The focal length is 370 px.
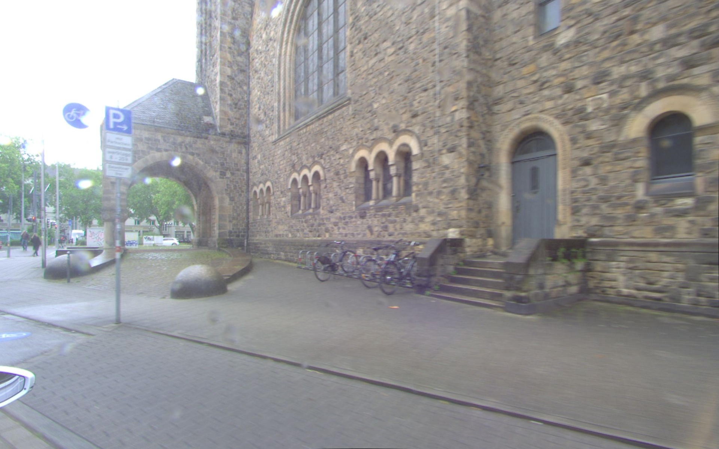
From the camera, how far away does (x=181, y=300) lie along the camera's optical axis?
323 inches

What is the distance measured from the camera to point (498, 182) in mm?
9165

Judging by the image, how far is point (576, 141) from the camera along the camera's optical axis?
7.62 m

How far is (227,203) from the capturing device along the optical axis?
2118cm

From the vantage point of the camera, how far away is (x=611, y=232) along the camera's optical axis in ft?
23.3

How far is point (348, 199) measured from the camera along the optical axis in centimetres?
1292

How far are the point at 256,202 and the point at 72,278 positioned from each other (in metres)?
10.6

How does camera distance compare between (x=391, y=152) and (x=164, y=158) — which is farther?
(x=164, y=158)

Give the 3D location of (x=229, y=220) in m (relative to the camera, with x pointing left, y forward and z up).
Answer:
(7.55, 21.25, 0.58)

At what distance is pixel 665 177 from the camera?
7.80 metres

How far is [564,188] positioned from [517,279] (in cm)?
289

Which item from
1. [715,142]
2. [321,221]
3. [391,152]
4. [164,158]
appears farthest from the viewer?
[164,158]

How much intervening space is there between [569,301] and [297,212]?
12.2 meters

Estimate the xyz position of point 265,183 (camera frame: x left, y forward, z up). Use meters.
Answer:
(5.01, 19.56, 2.45)

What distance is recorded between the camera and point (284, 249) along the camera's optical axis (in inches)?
680

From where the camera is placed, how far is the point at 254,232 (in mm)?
21067

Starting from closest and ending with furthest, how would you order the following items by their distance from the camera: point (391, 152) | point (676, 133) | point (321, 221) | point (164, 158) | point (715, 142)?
point (715, 142)
point (676, 133)
point (391, 152)
point (321, 221)
point (164, 158)

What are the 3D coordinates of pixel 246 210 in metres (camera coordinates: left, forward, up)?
(6.71, 21.82, 1.22)

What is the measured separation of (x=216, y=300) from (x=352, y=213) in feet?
19.1

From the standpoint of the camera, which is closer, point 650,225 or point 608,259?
point 650,225

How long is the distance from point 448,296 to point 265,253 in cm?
1347

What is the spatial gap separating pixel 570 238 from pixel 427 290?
3173mm

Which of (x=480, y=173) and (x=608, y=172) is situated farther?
(x=480, y=173)
